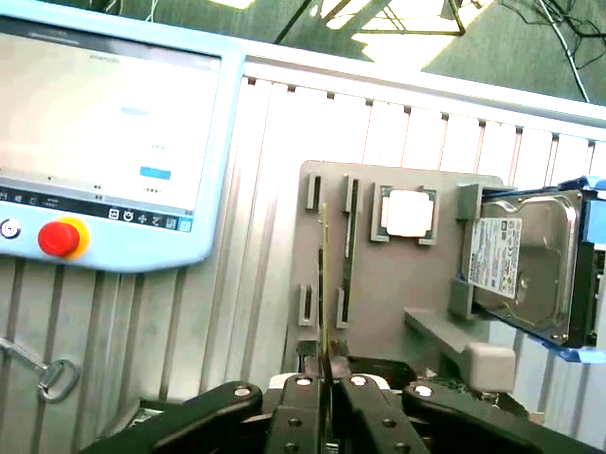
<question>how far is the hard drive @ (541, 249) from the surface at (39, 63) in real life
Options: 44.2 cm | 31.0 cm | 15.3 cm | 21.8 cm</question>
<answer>44.2 cm</answer>
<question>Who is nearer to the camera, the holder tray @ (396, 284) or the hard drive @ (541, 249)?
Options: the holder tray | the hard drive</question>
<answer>the hard drive</answer>
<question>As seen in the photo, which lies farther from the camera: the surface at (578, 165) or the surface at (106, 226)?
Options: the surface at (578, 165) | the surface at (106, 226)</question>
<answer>the surface at (578, 165)</answer>
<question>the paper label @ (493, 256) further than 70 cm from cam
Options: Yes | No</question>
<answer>No</answer>
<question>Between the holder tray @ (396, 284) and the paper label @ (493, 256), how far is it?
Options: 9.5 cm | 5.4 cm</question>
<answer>9.5 cm</answer>
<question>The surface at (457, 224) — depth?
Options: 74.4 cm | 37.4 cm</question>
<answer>37.4 cm</answer>
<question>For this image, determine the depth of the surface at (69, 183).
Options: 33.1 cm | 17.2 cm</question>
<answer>33.1 cm</answer>
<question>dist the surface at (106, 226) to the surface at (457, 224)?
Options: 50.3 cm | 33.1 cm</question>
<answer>33.1 cm</answer>
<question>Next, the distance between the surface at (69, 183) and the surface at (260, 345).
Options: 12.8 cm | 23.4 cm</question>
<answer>23.4 cm</answer>
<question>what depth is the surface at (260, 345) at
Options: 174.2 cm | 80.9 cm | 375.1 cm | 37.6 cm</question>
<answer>37.6 cm</answer>
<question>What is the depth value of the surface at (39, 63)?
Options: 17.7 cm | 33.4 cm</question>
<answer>33.4 cm</answer>
